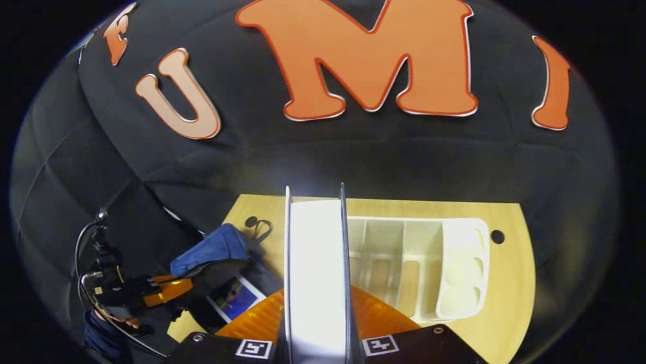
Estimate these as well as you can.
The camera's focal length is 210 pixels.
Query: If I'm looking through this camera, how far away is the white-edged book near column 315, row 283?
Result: ~105 millimeters
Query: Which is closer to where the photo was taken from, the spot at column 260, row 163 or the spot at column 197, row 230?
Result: The spot at column 260, row 163
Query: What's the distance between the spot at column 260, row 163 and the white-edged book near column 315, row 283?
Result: ~505 millimeters
